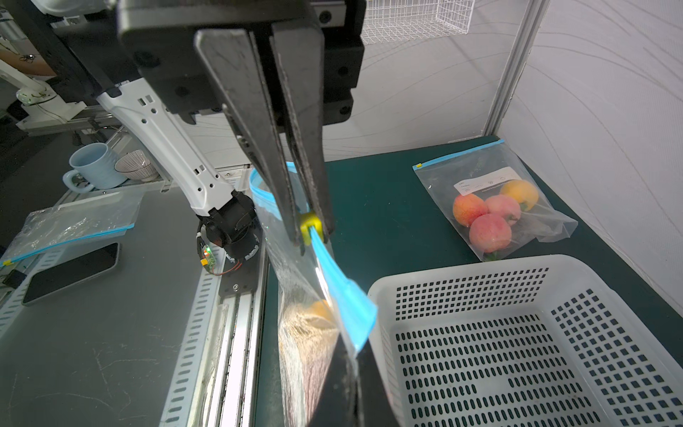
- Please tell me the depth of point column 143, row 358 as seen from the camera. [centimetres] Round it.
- 40 centimetres
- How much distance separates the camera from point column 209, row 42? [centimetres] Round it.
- 9 centimetres
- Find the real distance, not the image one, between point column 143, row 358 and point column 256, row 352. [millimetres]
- 191 millimetres
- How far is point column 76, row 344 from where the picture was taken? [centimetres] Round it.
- 42 centimetres
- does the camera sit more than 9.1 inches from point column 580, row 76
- Yes
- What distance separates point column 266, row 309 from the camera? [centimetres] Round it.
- 46 centimetres
